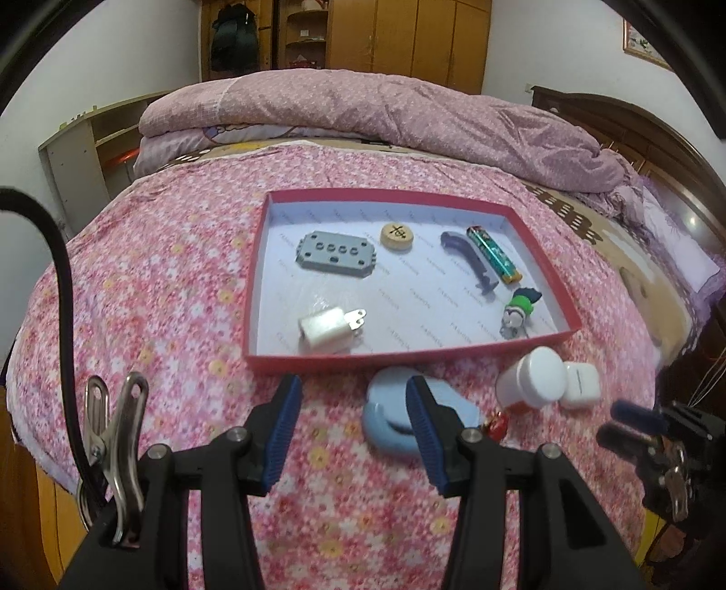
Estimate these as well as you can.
After swapping the positions of the green lighter and the white plug in an editor, which side of the white plug is the green lighter on, left or right? -> Left
Answer false or true: the white plug is to the left of the white-capped jar. -> True
A hand reaching in from which edge of the photo is less likely to knock the white-capped jar, left or right? -> Left
Imagine walking toward the camera from a point far beyond both objects along its line of sight. Which would you reach second, the green lighter or the white plug? -> The white plug
With two side-by-side cameras at this spot, which would have the smaller pixel offset between views: the white plug or the green lighter? -> The green lighter
